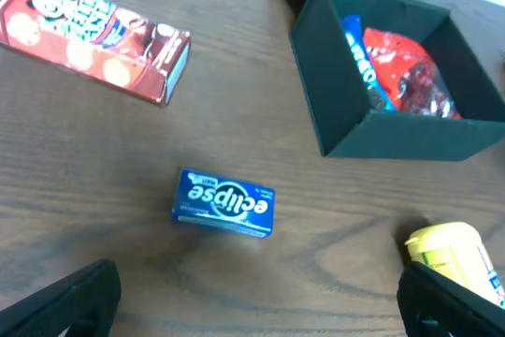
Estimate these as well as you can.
**Question:** With respect to the blue mint box at (222,202), is the blue wrapper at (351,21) on the right or the left as seen in the photo?
**Answer:** right

**Question:** How does the blue wrapper compare with the blue mint box at (222,202) in distance from the camera? Answer closer or farther.
**Answer:** farther

**Question:** Toward the blue mint box at (222,202), does the blue wrapper need to move up or down in the image?
**Answer:** down

